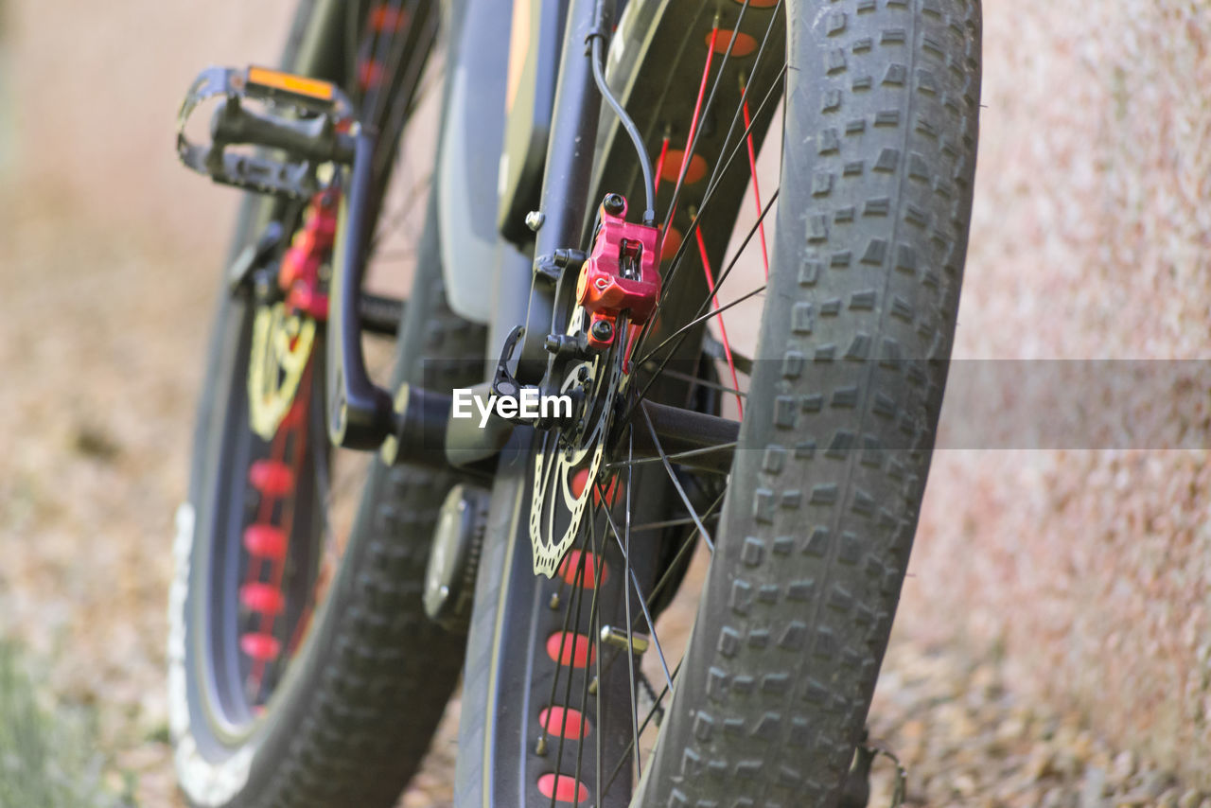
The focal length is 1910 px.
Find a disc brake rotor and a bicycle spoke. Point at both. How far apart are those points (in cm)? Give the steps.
Disc brake rotor: pixel (573, 458), depth ≈ 103.1 cm
Bicycle spoke: pixel (627, 597), depth ≈ 102.5 cm
Difference in the image plane ≈ 8.0 cm
Depth difference = 103.1 − 102.5 = 0.6 cm
Straight-line distance = √(difference in the image plane² + depth difference²) = √(8.0² + 0.6²) = 8.0 cm
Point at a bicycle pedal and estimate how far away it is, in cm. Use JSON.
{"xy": [273, 128], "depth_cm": 137.7}
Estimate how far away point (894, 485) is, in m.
0.878
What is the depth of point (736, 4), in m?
1.081
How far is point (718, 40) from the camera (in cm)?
108.8
